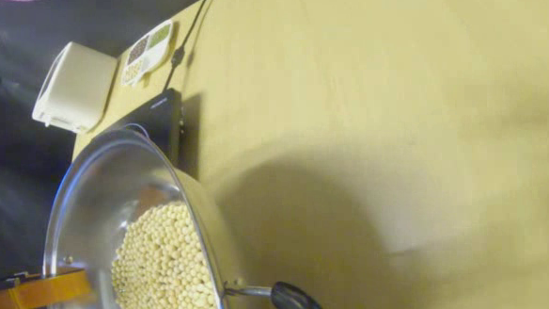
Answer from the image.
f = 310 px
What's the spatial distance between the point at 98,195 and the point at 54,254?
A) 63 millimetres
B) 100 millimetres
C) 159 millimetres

B

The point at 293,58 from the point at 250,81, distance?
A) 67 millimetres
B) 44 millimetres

B

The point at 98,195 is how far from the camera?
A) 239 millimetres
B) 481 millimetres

A

